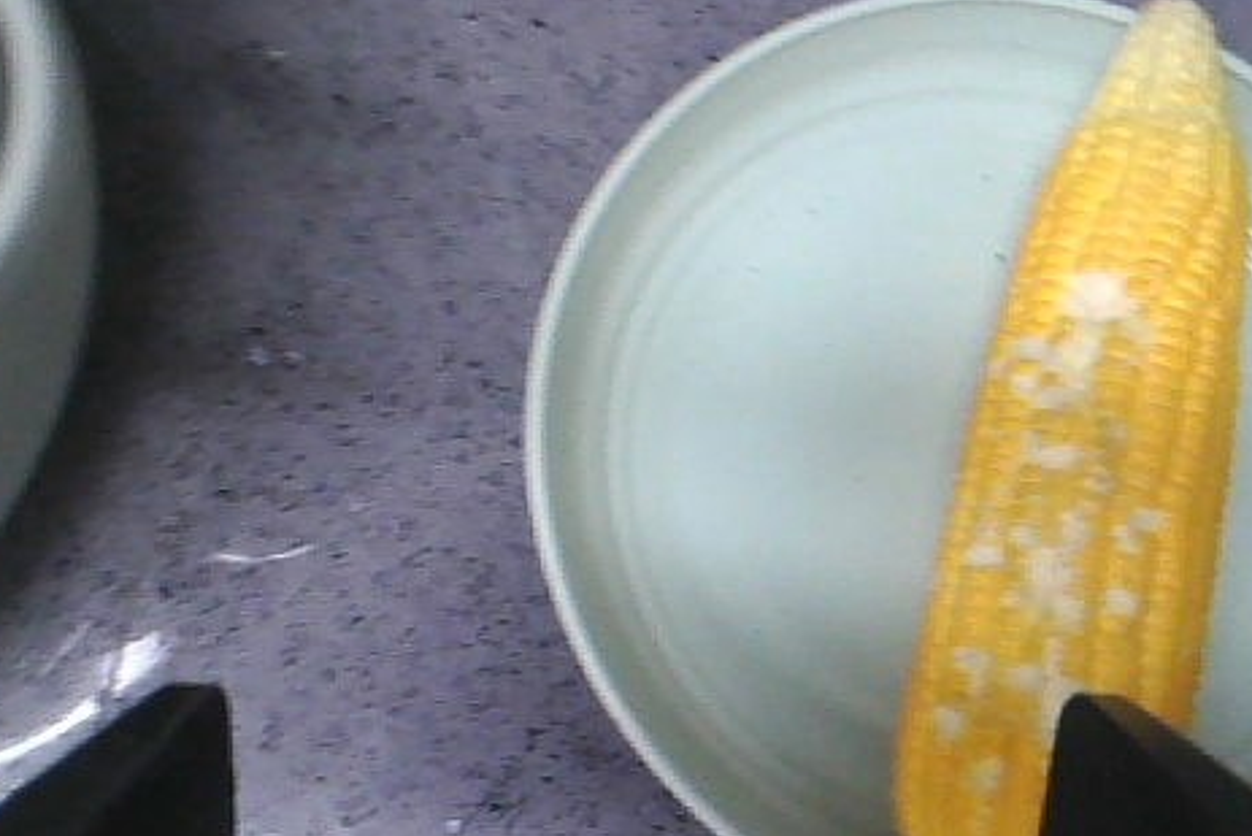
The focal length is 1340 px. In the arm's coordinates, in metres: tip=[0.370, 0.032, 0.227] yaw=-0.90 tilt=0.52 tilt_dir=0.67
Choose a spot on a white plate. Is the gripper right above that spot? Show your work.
White plate: pixel (780, 271)
Going straight down, the gripper lands at: (636, 721)
Offset right in the picture ≈ 0.030 m
Offset up in the picture ≈ 0.097 m
Picture right, in the arm's axes = (cos(yaw), sin(yaw)) = (cos(-0.90), sin(-0.90)) = (0.622, -0.783)
Picture up, in the arm's axes = (-sin(yaw), cos(yaw)) = (0.783, 0.622)
Move = offset right * picture right + offset up * picture up = 0.030 * (0.622, -0.783) + 0.097 * (0.783, 0.622) = (0.095, 0.037) m
Goal = tip + move = (0.370, 0.032) + (0.095, 0.037) = (0.465, 0.069) m
Length of the move = sqrt(0.095^2 + 0.037^2) = 0.102 m
Lined up (within 0.02 m)? 0.102 >= 0.02, so no
